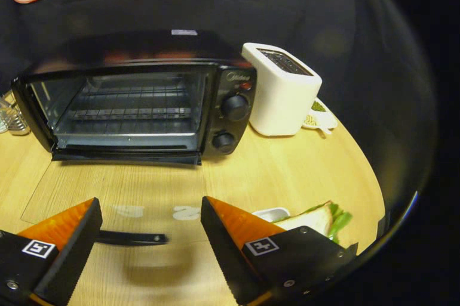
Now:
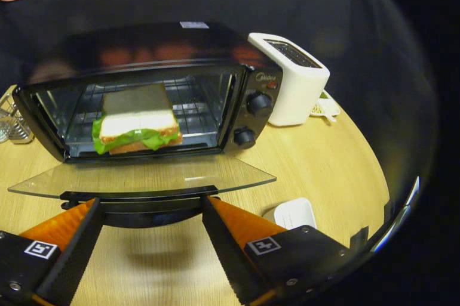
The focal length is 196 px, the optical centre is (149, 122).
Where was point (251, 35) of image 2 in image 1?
[245, 45]
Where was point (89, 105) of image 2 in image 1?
[83, 104]
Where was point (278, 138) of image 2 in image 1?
[266, 148]
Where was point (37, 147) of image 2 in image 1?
[32, 139]
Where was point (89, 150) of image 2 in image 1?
[76, 143]
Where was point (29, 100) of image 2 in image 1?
[24, 90]
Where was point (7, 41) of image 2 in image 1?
[19, 41]
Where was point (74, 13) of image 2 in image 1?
[83, 19]
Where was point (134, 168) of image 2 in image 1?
[115, 165]
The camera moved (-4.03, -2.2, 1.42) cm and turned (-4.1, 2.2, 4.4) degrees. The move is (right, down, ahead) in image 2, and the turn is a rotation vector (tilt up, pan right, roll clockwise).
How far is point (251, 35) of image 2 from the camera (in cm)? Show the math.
Match in image 1: (245, 45)
Lens distortion: too large to triangulate
Depth by eye ≈ 35.7 cm
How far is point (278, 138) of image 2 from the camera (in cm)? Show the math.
Match in image 1: (266, 148)
Lens distortion: too large to triangulate
Depth by eye ≈ 32.9 cm
